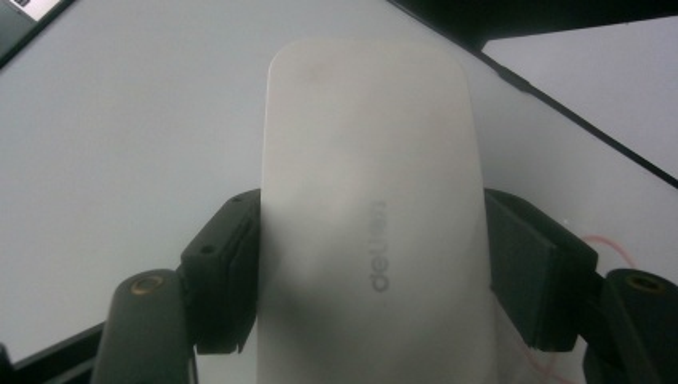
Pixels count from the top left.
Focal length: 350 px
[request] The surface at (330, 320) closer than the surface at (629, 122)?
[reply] yes
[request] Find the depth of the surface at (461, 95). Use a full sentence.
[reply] In camera coordinates, the surface at (461, 95) has a depth of 4.0 inches.
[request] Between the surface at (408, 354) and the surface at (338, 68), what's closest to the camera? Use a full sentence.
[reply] Of the surface at (408, 354) and the surface at (338, 68), the shallower in depth is the surface at (408, 354).
